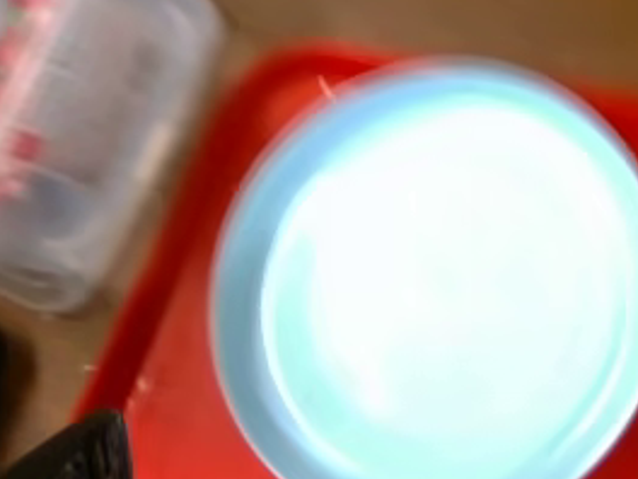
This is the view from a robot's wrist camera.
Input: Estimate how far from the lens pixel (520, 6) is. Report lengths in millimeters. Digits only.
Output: 366
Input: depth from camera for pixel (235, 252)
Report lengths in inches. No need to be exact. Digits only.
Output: 14
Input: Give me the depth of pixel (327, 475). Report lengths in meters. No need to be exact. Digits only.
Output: 0.32
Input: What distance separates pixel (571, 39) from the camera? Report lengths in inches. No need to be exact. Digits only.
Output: 14
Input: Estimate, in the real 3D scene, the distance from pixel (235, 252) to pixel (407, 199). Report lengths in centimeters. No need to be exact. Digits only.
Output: 8
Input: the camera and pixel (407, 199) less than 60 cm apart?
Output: Yes
